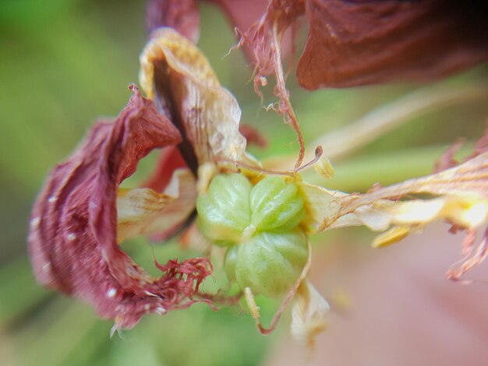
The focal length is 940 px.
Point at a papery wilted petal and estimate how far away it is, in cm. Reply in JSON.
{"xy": [94, 223], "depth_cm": 5.3}
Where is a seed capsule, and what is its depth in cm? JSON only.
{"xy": [256, 231], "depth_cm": 5.8}
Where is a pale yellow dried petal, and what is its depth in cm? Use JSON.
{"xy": [194, 96], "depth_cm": 6.1}
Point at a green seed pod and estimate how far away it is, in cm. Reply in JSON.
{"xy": [268, 262], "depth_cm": 5.7}
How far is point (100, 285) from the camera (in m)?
0.057
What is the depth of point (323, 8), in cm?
5.9
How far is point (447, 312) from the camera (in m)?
0.078
